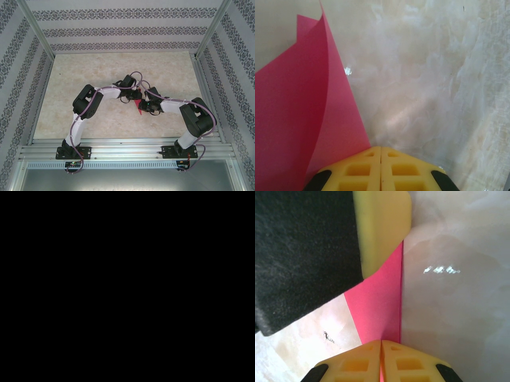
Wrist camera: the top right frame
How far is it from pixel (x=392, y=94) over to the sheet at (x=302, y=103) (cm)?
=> Somewhere around 5.4 cm.
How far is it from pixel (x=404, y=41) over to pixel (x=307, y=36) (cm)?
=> Somewhere around 6.3 cm.
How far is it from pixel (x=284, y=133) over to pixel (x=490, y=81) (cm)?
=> Somewhere around 25.4 cm.
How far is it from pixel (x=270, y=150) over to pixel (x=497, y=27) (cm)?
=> Somewhere around 29.7 cm.
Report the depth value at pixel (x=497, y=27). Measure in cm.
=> It's 22.6 cm away.
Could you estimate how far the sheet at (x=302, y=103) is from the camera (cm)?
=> Approximately 6.6 cm.
